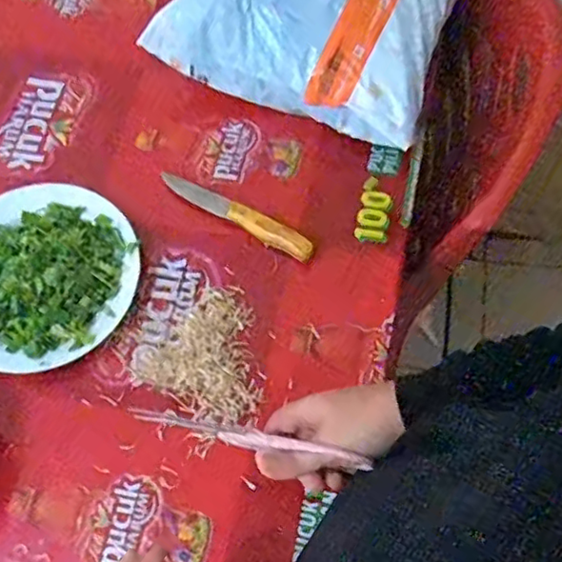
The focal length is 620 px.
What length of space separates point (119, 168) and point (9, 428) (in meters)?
0.328

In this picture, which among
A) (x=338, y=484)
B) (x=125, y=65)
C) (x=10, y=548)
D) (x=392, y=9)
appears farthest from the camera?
(x=125, y=65)

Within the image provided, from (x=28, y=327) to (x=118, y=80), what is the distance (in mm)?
347

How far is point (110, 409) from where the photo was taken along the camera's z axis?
61.3 centimetres

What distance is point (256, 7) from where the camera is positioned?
2.314ft

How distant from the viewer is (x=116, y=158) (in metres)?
0.764

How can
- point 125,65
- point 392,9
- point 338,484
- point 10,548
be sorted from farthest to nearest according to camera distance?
point 125,65 > point 392,9 > point 10,548 > point 338,484

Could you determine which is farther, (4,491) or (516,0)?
(516,0)

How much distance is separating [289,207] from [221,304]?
14.8cm

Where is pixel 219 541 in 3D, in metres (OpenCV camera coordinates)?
(-0.058, 0.243, 0.553)

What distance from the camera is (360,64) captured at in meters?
0.704

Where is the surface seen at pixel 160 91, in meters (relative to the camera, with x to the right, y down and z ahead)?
(-0.150, -0.230, 0.799)

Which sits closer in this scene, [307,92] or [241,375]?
[241,375]

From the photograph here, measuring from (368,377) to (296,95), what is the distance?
0.331 meters

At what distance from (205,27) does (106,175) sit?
0.199m

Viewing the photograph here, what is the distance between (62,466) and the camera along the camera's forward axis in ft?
1.942

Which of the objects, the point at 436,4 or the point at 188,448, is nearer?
the point at 188,448

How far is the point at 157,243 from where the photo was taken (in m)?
0.703

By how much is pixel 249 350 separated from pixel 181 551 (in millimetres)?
207

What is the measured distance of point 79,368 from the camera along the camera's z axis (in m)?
0.639

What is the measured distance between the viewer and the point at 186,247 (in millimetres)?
698

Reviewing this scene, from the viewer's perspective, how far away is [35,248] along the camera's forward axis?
654 mm

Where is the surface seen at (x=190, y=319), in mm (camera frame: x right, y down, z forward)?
(-95, 42, 650)
